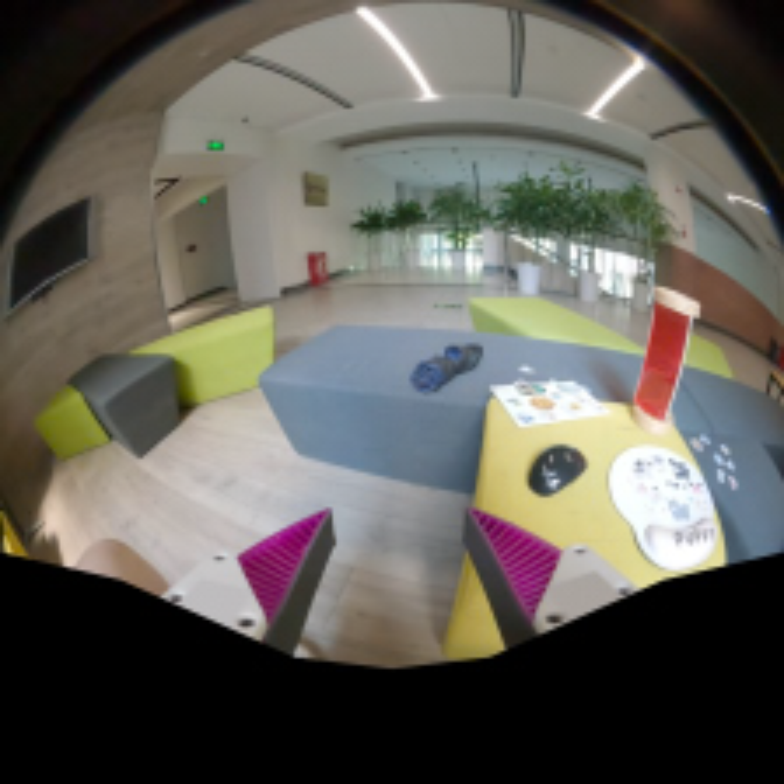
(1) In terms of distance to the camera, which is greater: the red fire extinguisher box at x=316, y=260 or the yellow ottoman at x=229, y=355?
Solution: The red fire extinguisher box
